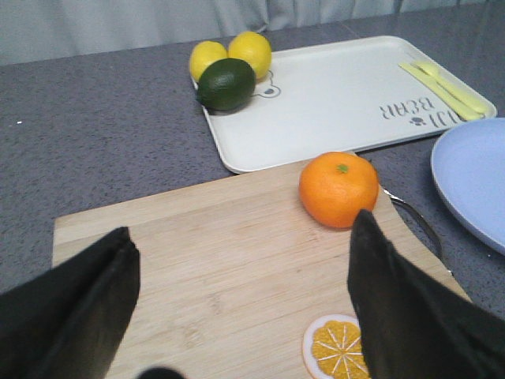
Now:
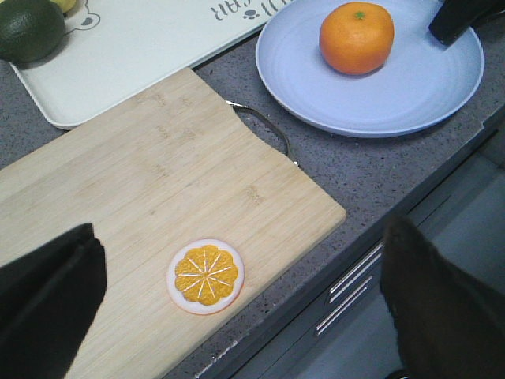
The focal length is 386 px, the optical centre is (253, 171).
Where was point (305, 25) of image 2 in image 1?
[474, 144]
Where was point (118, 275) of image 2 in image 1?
[257, 318]
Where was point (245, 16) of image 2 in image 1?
[411, 121]
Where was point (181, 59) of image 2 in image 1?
[345, 142]
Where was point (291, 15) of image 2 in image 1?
[463, 131]
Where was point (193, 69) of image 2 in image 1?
[356, 153]
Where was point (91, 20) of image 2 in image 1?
[272, 91]
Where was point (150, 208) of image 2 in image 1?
[297, 266]
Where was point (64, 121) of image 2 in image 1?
[235, 165]
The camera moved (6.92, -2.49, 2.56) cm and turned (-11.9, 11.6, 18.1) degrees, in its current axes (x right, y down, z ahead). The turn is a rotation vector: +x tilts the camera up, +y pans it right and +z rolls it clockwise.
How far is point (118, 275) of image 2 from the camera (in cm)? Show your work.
In image 1: (257, 318)
Lens distortion: small
Corrected for the turn = (257, 318) rotated by (11.9, -11.6, -18.1) degrees = (212, 238)
Shift in x = 212 - 118 = 94 px
Pixels from centre = 212 - 253 = -41 px
Depth = (focal length · move right - pixels from centre · move ahead) / shift = (386 · 6.92 - (-41) · 2.56) / 94 = (2671.12 - (-104.96)) / 94 = 2776.08 / 94 = 29.5 cm
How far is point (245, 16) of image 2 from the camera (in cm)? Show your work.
In image 1: (411, 121)
Lens distortion: small
Corrected for the turn = (411, 121) rotated by (11.9, -11.6, -18.1) degrees = (298, 7)
Shift in x = 298 - 245 = 53 px
Pixels from centre = 298 - 253 = 45 px
Depth = (focal length · move right - pixels from centre · move ahead) / shift = (386 · 6.92 - 45 · 2.56) / 53 = (2671.12 - 115.2) / 53 = 2555.92 / 53 = 48.2 cm
